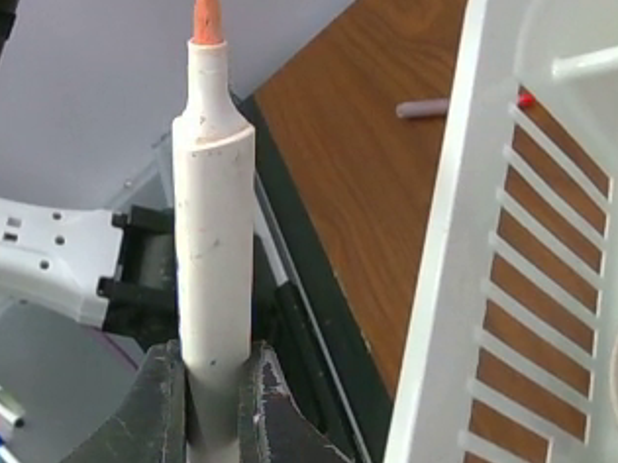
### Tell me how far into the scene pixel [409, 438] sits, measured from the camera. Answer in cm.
Around 28.8 cm.

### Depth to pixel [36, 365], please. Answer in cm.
Around 74.7 cm.

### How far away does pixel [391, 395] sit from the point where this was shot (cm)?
Around 49.6 cm.

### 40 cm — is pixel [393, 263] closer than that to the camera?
No.

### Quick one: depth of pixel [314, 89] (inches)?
Around 27.0 in.

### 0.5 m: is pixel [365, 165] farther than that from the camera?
Yes.

